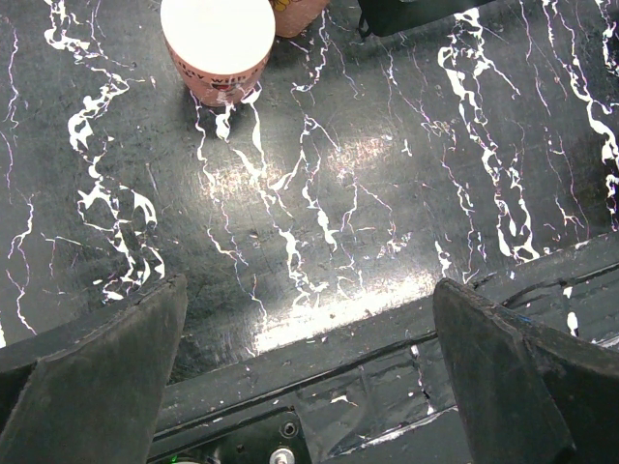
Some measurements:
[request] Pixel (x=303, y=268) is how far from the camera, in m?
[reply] About 0.345 metres from the camera.
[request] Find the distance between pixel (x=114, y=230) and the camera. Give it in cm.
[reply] About 31.6 centimetres.
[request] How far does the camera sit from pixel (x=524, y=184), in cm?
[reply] Approximately 39.6 centimetres.
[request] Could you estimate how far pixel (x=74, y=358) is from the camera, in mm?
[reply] Depth: 81 millimetres.
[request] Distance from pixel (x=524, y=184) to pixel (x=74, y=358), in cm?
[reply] Close to 41.0 centimetres.
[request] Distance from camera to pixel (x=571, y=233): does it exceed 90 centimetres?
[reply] No
